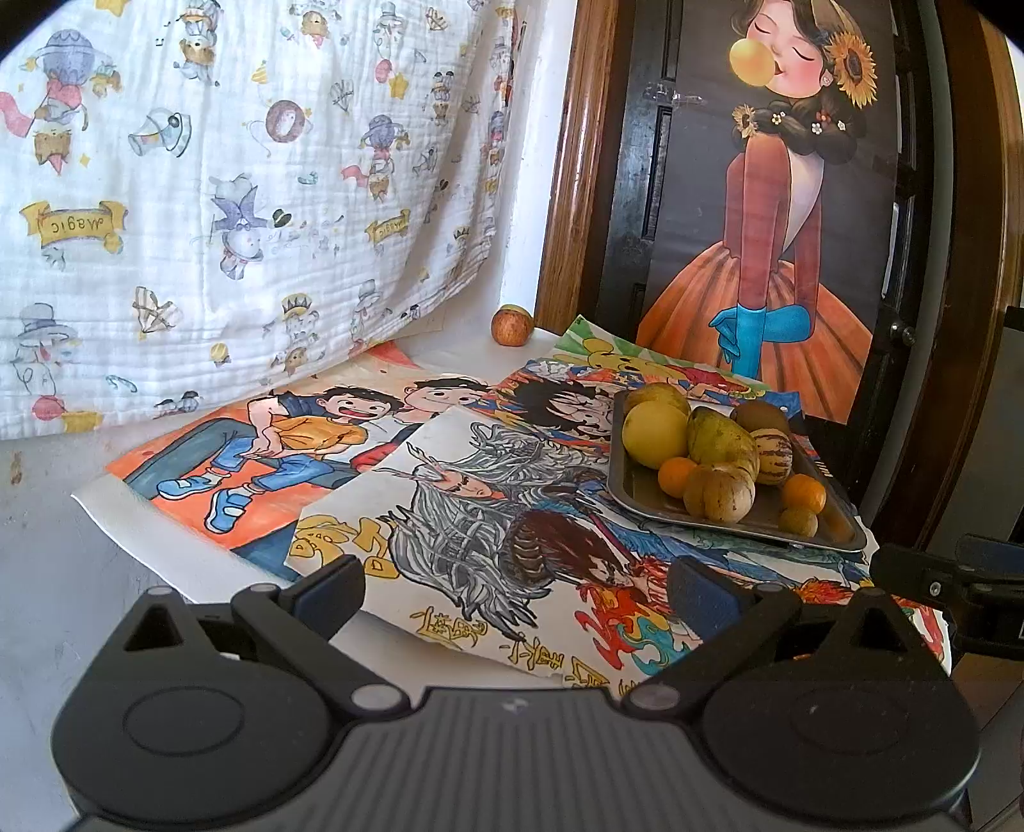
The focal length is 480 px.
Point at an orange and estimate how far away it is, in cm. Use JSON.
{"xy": [677, 469], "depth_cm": 33.0}
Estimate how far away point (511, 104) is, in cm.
64.7
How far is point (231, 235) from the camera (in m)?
0.260
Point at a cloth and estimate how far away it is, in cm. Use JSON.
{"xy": [197, 252], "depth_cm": 23.9}
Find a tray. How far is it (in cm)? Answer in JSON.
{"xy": [837, 515], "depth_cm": 31.0}
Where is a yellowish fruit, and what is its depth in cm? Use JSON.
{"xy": [656, 425], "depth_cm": 35.6}
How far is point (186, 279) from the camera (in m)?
0.238
